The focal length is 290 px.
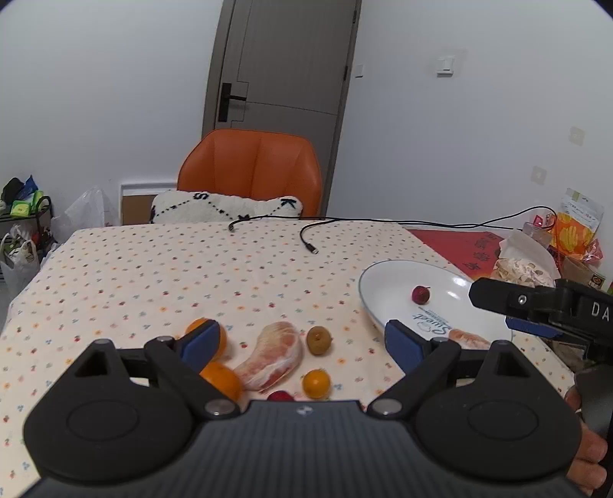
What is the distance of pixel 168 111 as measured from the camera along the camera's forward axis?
132.3 centimetres

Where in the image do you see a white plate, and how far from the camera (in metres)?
[387, 285], 0.366 metres

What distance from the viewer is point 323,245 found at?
499mm

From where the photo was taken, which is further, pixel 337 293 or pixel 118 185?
pixel 118 185

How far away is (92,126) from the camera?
115.9cm

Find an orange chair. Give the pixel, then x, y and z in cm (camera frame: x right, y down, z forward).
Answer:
[251, 169], at (-18.1, -29.4, 92.5)

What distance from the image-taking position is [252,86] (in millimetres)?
1430

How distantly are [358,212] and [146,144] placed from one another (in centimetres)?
130.6

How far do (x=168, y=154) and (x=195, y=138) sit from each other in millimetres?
185

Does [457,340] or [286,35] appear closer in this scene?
[457,340]

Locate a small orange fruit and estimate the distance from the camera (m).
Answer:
(316, 383), 0.212 m

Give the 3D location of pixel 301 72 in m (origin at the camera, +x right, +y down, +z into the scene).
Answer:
(-0.020, -1.121, 1.483)

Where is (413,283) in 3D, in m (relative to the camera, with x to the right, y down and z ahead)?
(0.155, 0.039, 0.387)

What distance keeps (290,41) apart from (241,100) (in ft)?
1.59

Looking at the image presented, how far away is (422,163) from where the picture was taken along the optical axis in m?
1.15

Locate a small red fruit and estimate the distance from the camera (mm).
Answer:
(420, 294), 353 mm

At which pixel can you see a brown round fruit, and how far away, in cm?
(319, 340), 25.7 cm

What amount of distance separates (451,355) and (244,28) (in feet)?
5.92

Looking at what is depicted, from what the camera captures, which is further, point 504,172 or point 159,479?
point 504,172

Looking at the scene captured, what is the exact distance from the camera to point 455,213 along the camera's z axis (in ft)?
3.33

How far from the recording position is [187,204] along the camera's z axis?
79.0cm

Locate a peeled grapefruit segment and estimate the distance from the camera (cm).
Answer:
[274, 356], 23.1 cm

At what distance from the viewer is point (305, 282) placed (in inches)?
14.85
